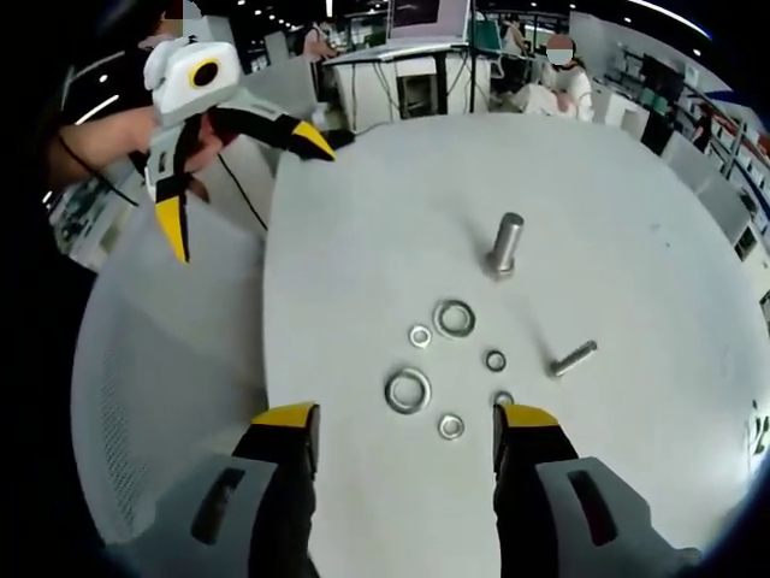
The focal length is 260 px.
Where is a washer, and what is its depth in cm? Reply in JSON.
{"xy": [407, 373], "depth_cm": 19.1}
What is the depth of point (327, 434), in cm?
17.1
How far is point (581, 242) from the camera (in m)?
0.240
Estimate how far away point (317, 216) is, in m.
0.305
